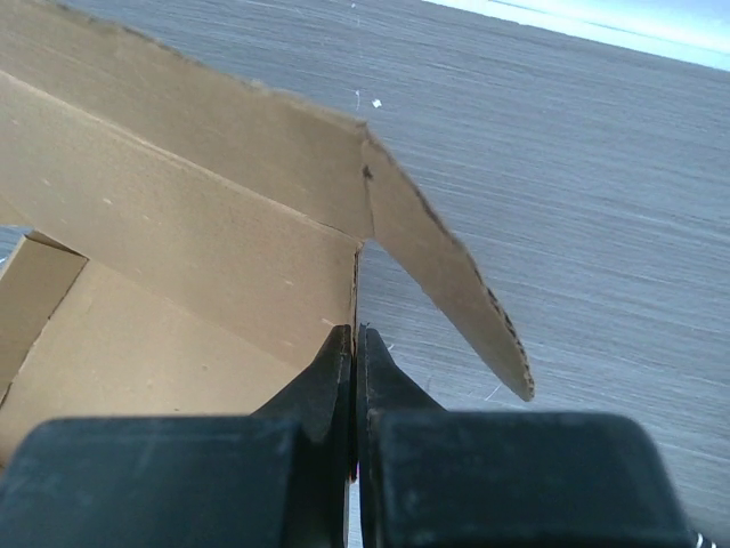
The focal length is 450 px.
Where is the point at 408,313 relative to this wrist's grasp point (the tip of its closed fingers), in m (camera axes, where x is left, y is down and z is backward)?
(-0.043, 0.010, -0.217)

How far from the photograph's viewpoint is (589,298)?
1.198ft

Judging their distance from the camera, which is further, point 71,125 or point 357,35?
point 357,35

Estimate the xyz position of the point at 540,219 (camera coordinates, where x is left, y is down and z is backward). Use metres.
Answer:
(-0.152, -0.050, -0.374)

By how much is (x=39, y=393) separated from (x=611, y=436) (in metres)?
0.434

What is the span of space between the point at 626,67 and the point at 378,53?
0.716ft

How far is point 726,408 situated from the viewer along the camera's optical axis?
1.160 ft

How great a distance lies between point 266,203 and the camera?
0.134 m

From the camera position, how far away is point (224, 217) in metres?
0.153

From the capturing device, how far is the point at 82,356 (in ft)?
1.182

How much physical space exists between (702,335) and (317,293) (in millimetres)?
352

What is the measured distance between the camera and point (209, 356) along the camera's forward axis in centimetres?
35.4

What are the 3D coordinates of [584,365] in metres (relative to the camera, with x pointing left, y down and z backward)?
(-0.182, 0.070, -0.359)

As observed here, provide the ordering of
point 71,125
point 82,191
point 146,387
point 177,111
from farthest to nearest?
point 146,387 > point 82,191 > point 71,125 > point 177,111

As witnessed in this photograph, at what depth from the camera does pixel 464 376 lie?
0.359 meters

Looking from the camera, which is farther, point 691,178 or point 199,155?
point 691,178

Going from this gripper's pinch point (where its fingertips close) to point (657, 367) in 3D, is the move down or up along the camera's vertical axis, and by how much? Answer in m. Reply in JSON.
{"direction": "down", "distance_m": 0.053}

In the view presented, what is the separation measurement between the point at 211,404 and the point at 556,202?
0.326 m

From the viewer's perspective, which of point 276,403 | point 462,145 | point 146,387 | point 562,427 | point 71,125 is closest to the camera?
point 562,427

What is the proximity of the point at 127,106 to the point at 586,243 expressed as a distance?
0.355 meters

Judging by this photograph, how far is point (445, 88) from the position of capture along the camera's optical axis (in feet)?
1.275

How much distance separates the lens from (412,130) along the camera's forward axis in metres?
0.385

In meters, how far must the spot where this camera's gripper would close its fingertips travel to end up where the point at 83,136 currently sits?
0.113

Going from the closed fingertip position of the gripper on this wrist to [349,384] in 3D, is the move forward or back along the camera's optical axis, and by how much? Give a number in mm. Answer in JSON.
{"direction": "back", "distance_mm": 54}

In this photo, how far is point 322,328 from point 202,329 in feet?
0.618

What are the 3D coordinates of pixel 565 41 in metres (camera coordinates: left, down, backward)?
(-0.182, -0.210, -0.392)

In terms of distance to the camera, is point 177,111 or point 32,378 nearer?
point 177,111
